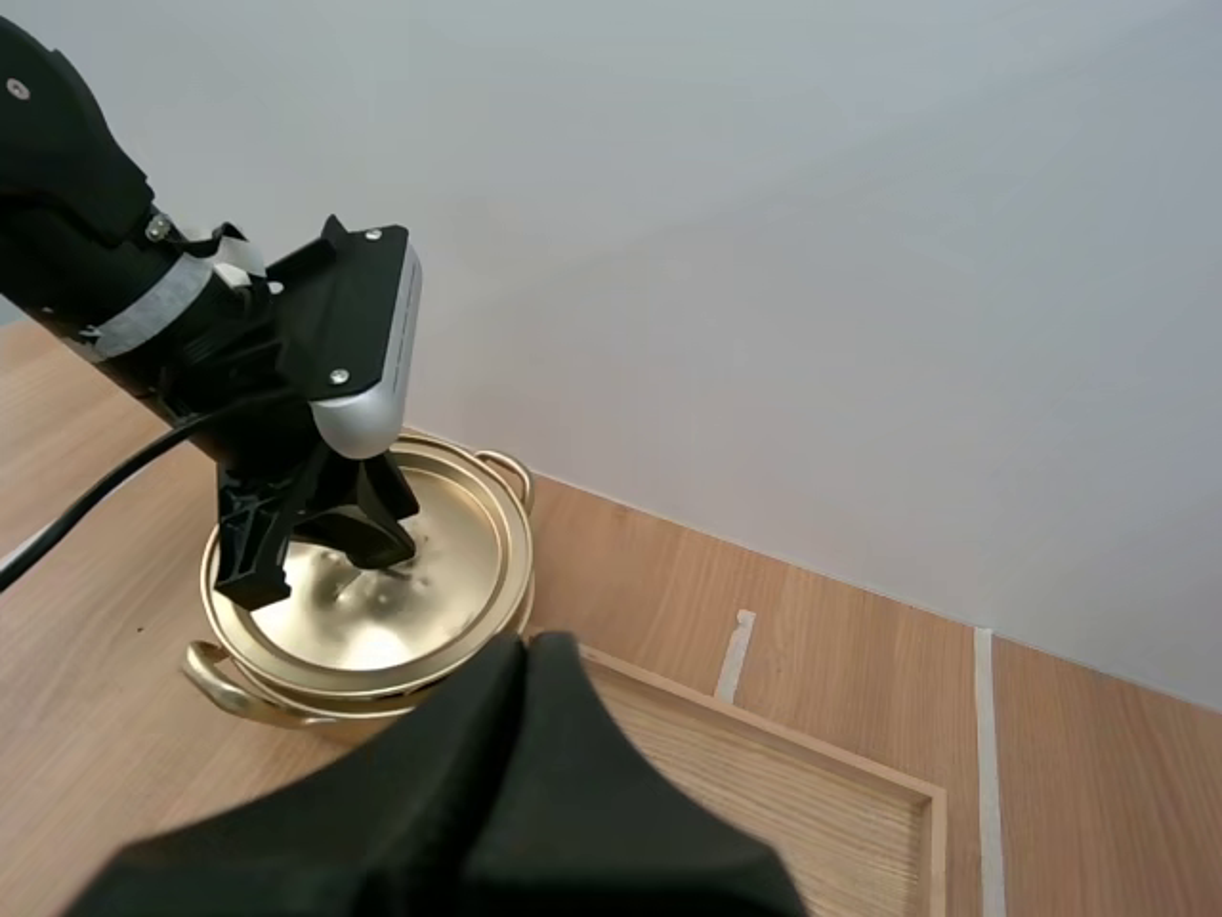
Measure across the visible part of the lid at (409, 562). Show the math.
Actual size ≈ 17.3 cm
Edges: (232, 653), (528, 502)
Size in pixels = √((528 − 232)² + (653 − 502)²) = 332 px
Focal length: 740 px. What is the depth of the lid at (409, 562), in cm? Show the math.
Distance from the camera = focal length × actual size / size in pixels = 740 × 17.3 / 332 = 38.6 cm
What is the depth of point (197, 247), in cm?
27.8
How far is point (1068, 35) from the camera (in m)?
0.306
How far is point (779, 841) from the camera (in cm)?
38.9
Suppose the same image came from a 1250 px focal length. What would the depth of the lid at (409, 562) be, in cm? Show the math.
Distance from the camera = focal length × actual size / size in pixels = 1250 × 17.3 / 332 = 65.1 cm
